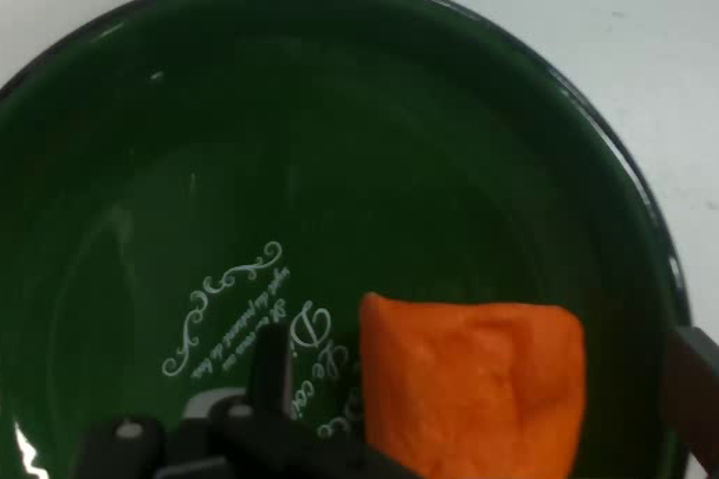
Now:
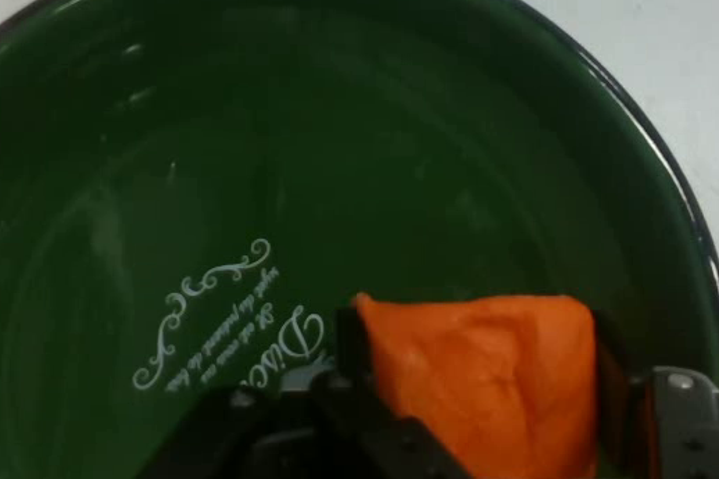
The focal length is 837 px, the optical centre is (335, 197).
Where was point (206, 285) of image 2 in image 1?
[225, 283]
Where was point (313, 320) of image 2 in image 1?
[320, 313]
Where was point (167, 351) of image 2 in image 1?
[192, 343]
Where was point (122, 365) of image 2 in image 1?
[152, 356]
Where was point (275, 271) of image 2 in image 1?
[286, 270]
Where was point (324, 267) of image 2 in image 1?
[329, 266]
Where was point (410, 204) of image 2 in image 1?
[405, 210]
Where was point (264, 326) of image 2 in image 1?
[277, 320]
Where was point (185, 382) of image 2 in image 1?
[208, 370]
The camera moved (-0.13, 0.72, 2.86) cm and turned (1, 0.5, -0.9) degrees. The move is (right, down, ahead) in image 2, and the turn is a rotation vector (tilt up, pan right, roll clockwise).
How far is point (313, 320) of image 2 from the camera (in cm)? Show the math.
In image 1: (320, 313)
Lens distortion: small
With the camera's turn undone = (320, 313) rotated by (-1, -0.5, 0.9) degrees = (311, 328)
Shift in y = 328 - 320 = 8 px, too small to triangulate
Depth by eye: about 23.5 cm
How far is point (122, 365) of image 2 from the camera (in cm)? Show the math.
In image 1: (152, 356)
Lens distortion: small
With the camera's turn undone = (152, 356) rotated by (-1, -0.5, 0.9) degrees = (141, 369)
Shift in x = 141 - 122 = 19 px
Pixels from centre = 141 - 335 = -194 px
Depth = (focal length * move right - pixels from centre * move ahead) / shift = (837 * (-0.13) - (-194) * 2.86) / 19 = (-108.81 - (-554.84)) / 19 = 446.03 / 19 = 23.5 cm
